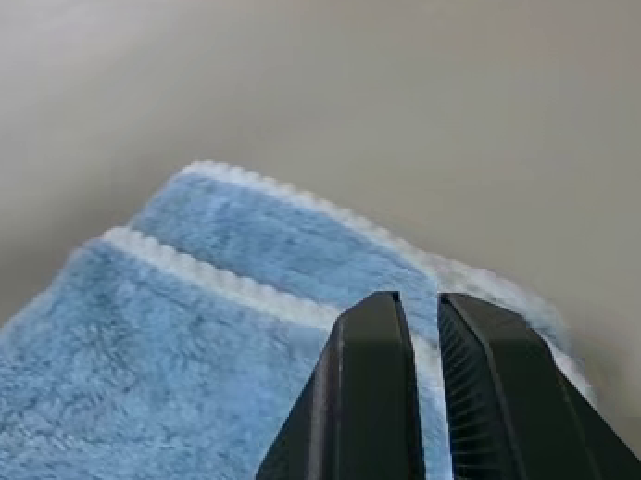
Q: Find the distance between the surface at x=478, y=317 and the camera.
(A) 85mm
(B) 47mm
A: (A)
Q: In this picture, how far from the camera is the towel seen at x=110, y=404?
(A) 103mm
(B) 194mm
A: (B)
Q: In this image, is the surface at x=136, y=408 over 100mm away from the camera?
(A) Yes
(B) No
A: (A)
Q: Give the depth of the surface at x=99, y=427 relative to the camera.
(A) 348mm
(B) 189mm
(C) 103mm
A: (B)
